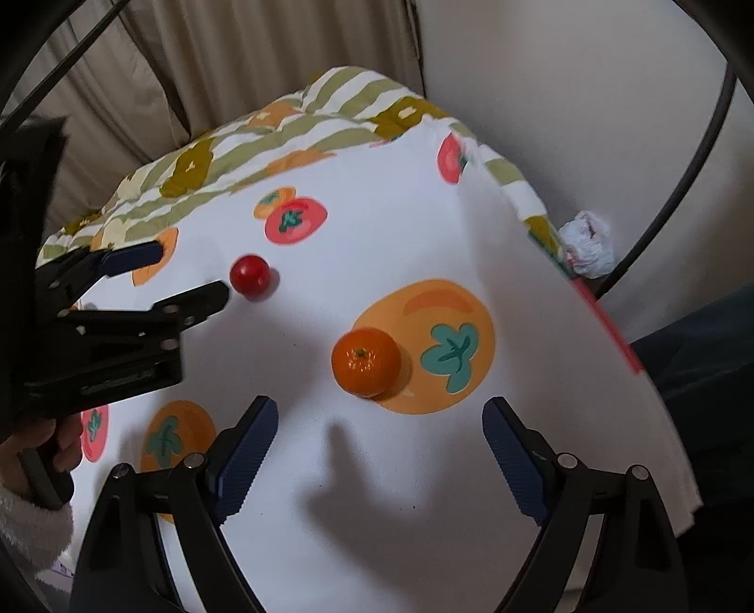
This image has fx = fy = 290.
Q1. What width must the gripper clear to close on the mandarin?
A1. About 3.8 centimeters

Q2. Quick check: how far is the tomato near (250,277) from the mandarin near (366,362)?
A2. About 11.1 centimeters

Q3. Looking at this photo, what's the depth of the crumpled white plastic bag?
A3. About 48.2 centimeters

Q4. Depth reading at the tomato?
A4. About 19.0 centimeters

